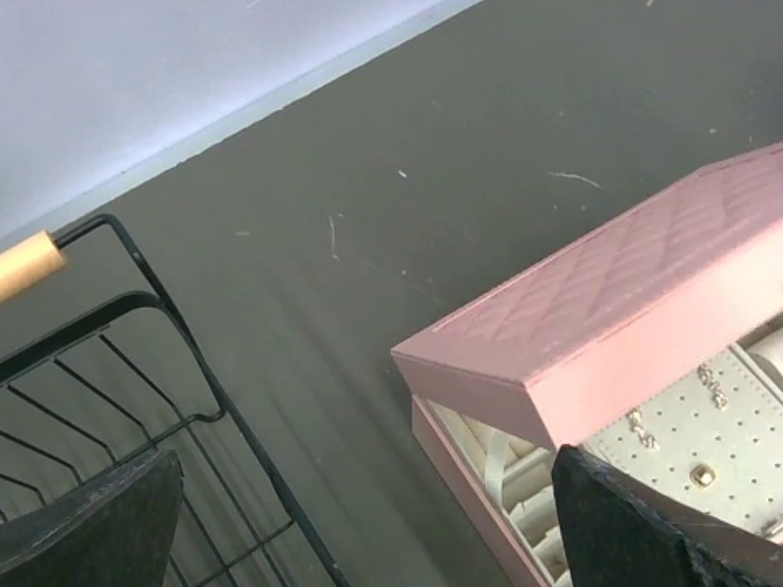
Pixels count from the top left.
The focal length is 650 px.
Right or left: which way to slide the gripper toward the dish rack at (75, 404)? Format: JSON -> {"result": "left"}
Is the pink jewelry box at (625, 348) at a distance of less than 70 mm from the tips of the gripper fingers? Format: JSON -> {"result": false}
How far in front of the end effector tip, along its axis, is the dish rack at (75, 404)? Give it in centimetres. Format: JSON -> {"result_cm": 20.5}
